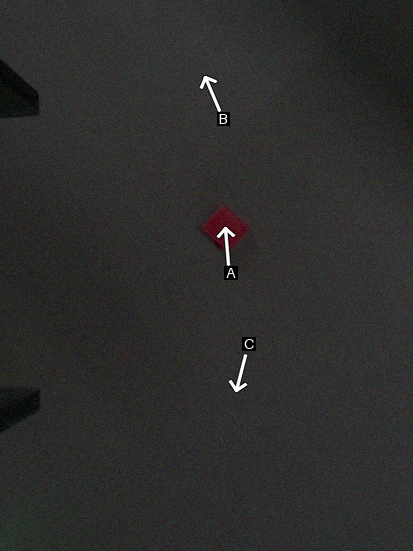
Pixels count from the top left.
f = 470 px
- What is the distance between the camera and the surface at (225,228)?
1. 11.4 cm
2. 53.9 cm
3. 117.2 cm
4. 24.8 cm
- 2
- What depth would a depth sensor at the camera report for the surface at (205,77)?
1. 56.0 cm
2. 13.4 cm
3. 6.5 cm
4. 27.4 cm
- 1
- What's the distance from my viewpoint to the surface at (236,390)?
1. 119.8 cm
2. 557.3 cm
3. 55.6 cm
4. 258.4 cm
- 3
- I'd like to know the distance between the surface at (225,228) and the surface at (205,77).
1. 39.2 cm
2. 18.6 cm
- 2
